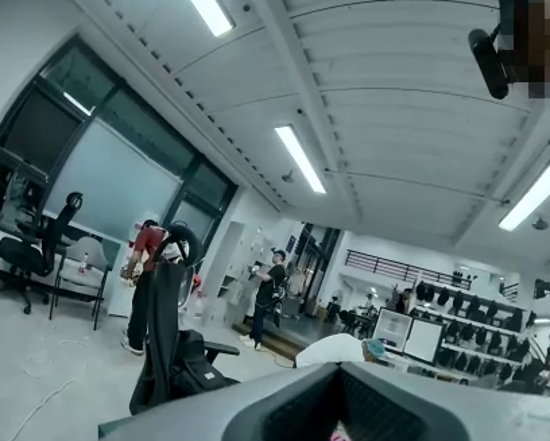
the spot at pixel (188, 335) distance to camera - 896 mm
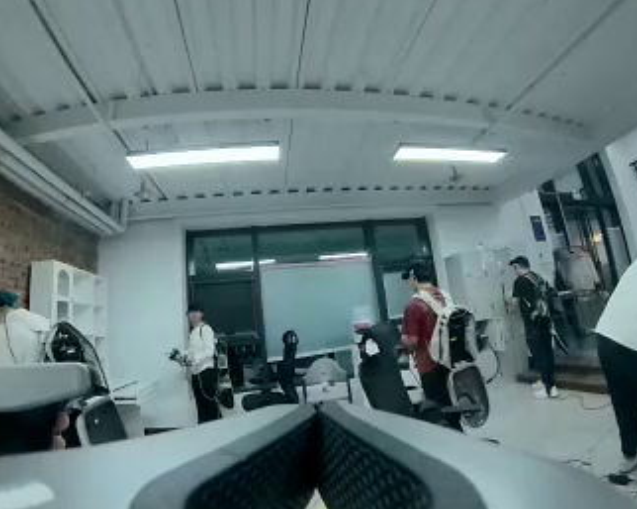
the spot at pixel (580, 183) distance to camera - 4580 mm
